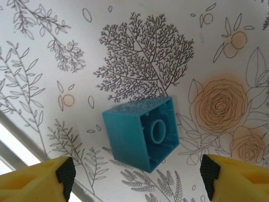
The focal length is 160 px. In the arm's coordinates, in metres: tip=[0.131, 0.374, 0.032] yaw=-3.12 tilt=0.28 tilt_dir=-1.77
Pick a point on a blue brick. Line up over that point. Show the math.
Blue brick: pixel (140, 132)
Spot straight below the gripper: (137, 163)
Offset right in the picture ~ 0.001 m
Offset up in the picture ~ 0.022 m
Picture right, in the arm's axes = (cos(yaw), sin(yaw)) = (cos(-3.12), sin(-3.12)) = (-1.000, -0.022)
Picture up, in the arm's axes = (-sin(yaw), cos(yaw)) = (0.022, -1.000)
Move = offset right * picture right + offset up * picture up = 0.001 * (-1.000, -0.022) + 0.022 * (0.022, -1.000) = (-0.001, -0.022) m
New position = tip + move = (0.131, 0.374) + (-0.001, -0.022) = (0.130, 0.352) m
Length of the move = sqrt((-0.001)**2 + (-0.022)**2) = 0.022 m
Lined up before moving (within 0.02 m)? 0.022 >= 0.02, so no
